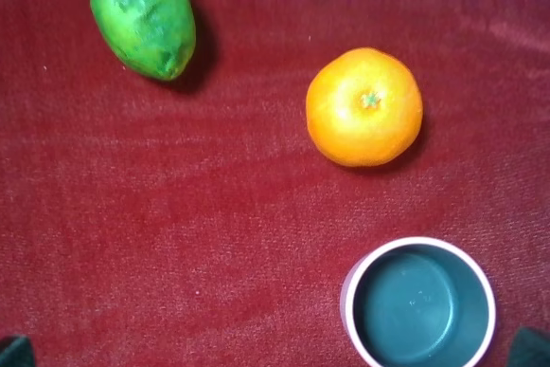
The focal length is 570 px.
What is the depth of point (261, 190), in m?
0.403
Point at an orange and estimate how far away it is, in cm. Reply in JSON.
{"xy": [363, 99], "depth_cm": 35.1}
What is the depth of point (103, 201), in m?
0.403
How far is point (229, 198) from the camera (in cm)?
40.3
